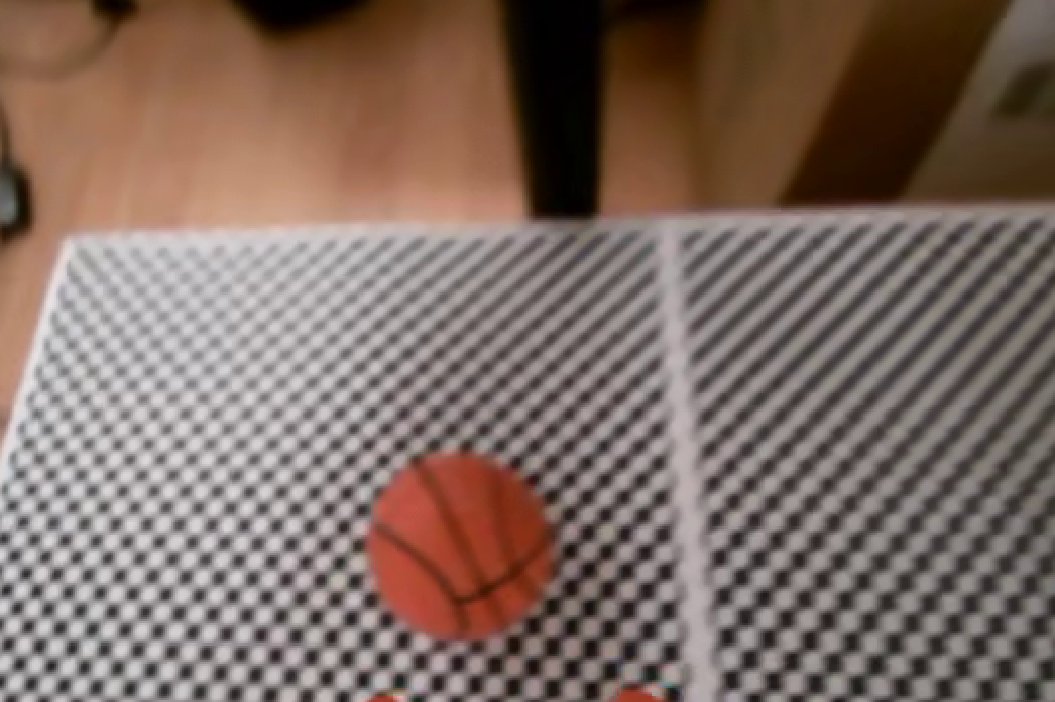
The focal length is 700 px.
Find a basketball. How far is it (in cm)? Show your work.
Position in the image: (460, 545)
Edges: (459, 454), (459, 638)
Size in pixels = 638 - 454 = 184 px
Actual size: about 5.8 cm
Distance from the camera = focal length * actual size / size in pixels = 700 * 5.8 / 184 = 22.1 cm
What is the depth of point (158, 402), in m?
0.27
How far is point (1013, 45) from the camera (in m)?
0.37
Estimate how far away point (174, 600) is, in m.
0.25
